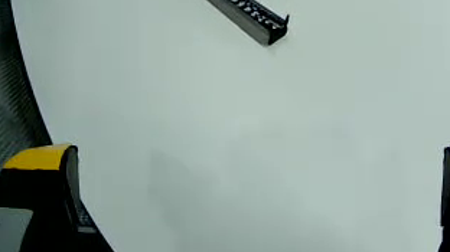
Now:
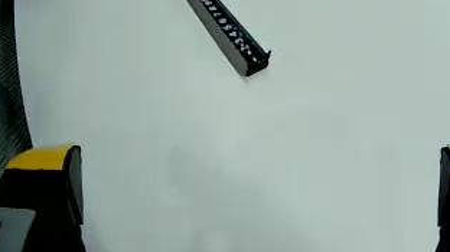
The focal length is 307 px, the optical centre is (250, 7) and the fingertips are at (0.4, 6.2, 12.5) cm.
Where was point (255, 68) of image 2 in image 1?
[276, 35]
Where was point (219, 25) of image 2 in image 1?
[232, 3]
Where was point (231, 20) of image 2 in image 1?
out of view
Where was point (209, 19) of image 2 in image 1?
[220, 0]
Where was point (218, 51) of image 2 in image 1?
[233, 26]
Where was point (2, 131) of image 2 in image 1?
[14, 141]
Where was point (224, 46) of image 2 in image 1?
[239, 21]
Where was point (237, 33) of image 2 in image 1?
[251, 8]
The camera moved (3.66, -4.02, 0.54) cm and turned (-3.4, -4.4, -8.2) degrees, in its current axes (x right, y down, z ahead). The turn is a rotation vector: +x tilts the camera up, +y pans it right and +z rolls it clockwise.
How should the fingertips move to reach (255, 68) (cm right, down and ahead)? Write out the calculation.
Match in image 1: (276, 35)
Lens distortion: small
Without the rotation = (276, 35) rotated by (3.4, 4.4, 8.2) degrees = (297, 22)
Parallax in y = 22 - 68 = -46 px
Pixels from centre = 22 - 7 = 15 px
Depth = (focal length · move down - pixels from centre · move ahead) / parallax = (307 · (-4.02) - 15 · 0.54) / (-46) = (-1234.14 - 8.1) / (-46) = -1242.24 / (-46) = 27.0 cm
Right of the camera = (x - centre x) · depth / focal length = (255 - 250) · 27.0 / 307 = 0.4 cm
Down from the camera = (y - centre y) · depth / focal length = (68 - 7) · 27.0 / 307 = 5.4 cm
Offset = (right, down, depth) - fingertips = (0.4, 5.4, 27.0) - (0.4, 6.2, 12.5) = (0.0, -0.8, 14.5) cm
If I closed now, would that point be between the fingertips? no
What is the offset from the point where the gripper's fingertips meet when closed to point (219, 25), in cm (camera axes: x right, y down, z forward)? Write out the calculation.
Match in image 1: (232, 3)
Lens distortion: small
Without the rotation = (232, 3) rotated by (3.4, 4.4, 8.2) degrees = (258, -16)
Parallax in y = -16 - 25 = -41 px
Pixels from centre = -16 - 7 = -23 px
Depth = (focal length · move down - pixels from centre · move ahead) / parallax = (307 · (-4.02) - (-23) · 0.54) / (-41) = (-1234.14 - (-12.42)) / (-41) = -1221.72 / (-41) = 29.8 cm
Right of the camera = (x - centre x) · depth / focal length = (219 - 250) · 29.8 / 307 = -3.0 cm
Down from the camera = (y - centre y) · depth / focal length = (25 - 7) · 29.8 / 307 = 1.7 cm
Offset = (right, down, depth) - fingertips = (-3.0, 1.7, 29.8) - (0.4, 6.2, 12.5) = (-3.4, -4.5, 17.3) cm
If I closed now, would that point be between the fingertips? no
